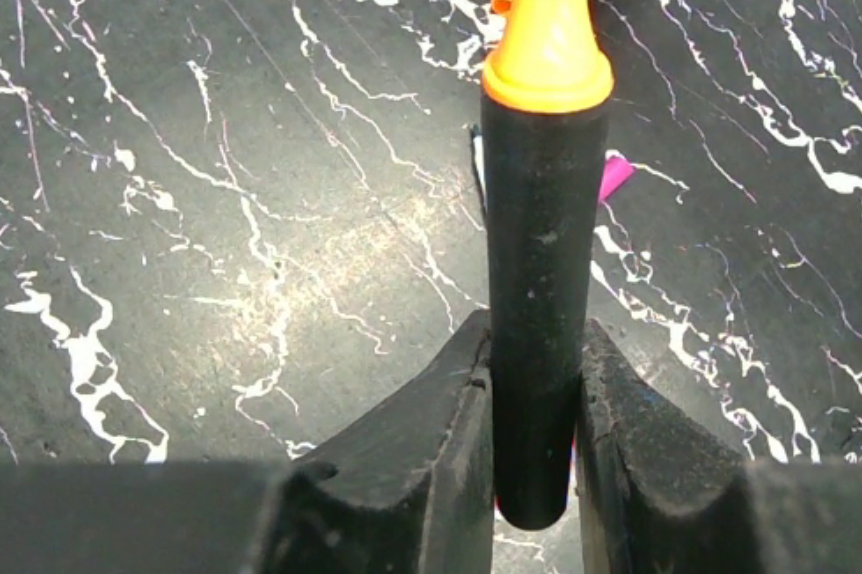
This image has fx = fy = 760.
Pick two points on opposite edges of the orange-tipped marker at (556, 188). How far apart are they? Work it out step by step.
Actual span ≈ 1.4 cm
Edge pixels: (487, 181), (597, 193)
Span in pixels = √((597 − 487)² + (193 − 181)²) = 111 px
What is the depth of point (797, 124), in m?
0.410
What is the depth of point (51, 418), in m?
0.262
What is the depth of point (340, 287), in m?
0.307
